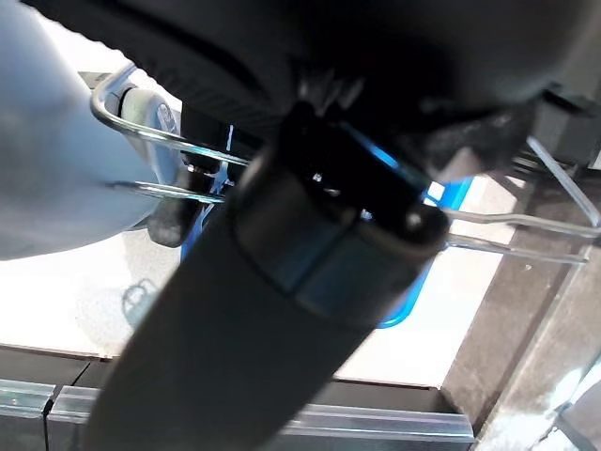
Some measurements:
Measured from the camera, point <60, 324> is 55 centimetres away.
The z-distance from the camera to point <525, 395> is 58 centimetres.
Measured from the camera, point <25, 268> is 51 centimetres away.
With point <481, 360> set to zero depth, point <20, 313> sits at -12 centimetres.
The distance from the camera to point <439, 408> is 68 centimetres.
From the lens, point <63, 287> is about 53 centimetres away.
